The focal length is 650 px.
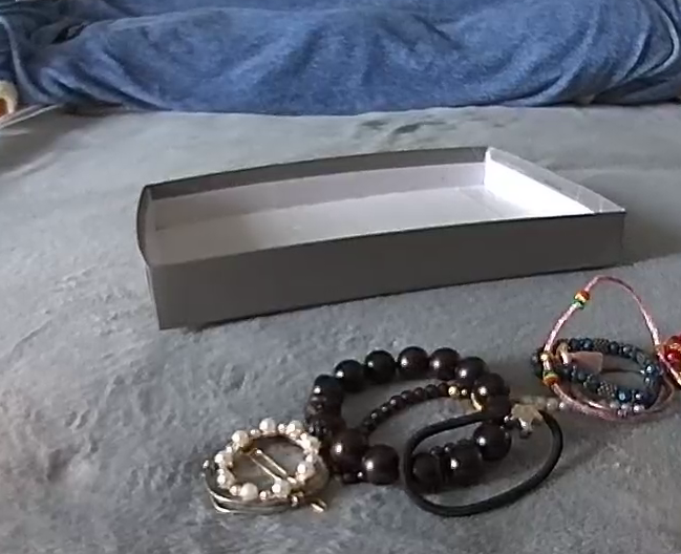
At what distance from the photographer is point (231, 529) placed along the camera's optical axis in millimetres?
203

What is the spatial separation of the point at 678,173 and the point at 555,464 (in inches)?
22.04

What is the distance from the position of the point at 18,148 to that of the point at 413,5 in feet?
2.49

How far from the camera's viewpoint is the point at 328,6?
1182 mm

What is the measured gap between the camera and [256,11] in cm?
116.0

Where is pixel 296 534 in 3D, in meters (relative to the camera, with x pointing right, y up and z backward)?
(-0.015, -0.084, -0.200)

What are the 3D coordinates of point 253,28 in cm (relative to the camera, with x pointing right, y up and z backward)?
(-16.3, 46.2, -112.9)

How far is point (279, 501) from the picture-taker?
0.697ft

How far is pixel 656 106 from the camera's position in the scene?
1.12 meters

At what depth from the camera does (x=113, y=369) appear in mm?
303

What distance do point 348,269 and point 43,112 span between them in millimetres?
877

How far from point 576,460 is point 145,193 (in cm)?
36.6

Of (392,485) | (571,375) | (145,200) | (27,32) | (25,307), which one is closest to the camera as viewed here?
(392,485)

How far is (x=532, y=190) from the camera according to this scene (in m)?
0.50

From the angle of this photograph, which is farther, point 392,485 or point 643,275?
point 643,275

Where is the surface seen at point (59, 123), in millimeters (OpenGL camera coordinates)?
(-462, 268, -982)

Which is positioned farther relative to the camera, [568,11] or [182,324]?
[568,11]

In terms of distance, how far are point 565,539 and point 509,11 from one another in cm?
113.9

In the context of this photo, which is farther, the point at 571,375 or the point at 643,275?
the point at 643,275

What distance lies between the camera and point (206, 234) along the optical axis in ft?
1.55

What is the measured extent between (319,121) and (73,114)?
0.47 meters

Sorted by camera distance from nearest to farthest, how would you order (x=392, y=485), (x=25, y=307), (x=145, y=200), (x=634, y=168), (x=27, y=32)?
(x=392, y=485)
(x=25, y=307)
(x=145, y=200)
(x=634, y=168)
(x=27, y=32)

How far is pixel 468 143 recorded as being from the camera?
746 millimetres
